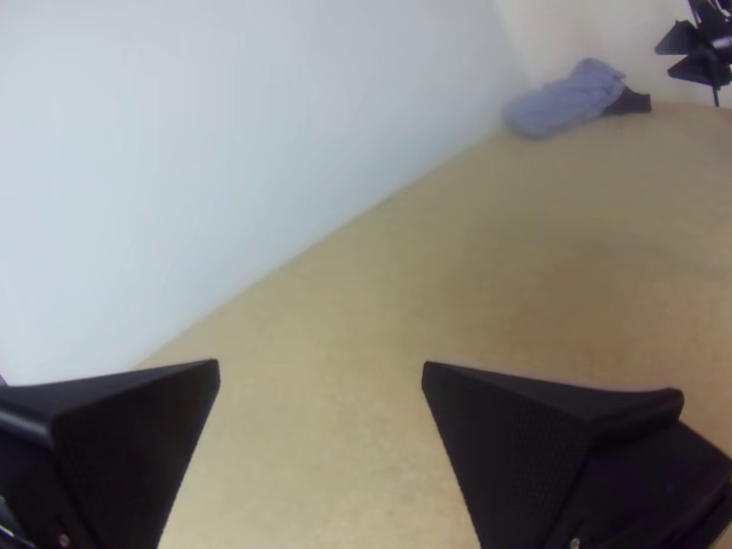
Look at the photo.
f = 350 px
1. Find the distance between the surface at <585, 359> and the camera. No need to be exact. Spell it out.
One hundred seventy-seven millimetres
2. Find the distance between the blue-grey cloth seen at <567, 100> and the camera. No need to be exact. Spell it out.
Five hundred seventy-five millimetres
3. Find the distance between the surface at <242, 241> and the camera. No need to be exact. Spell it out.
Five hundred seventy-eight millimetres
4. Find the distance between the surface at <348, 501> and the camera. No need to be exact. Spell it out.
One hundred sixty-three millimetres
5. Find the distance between the surface at <284, 397> and the camera. No need to be exact. Spell it out.
Two hundred fifty-seven millimetres
6. Find the distance between the surface at <199, 515> and the camera. No need to be exact. Spell it out.
One hundred seventy-five millimetres
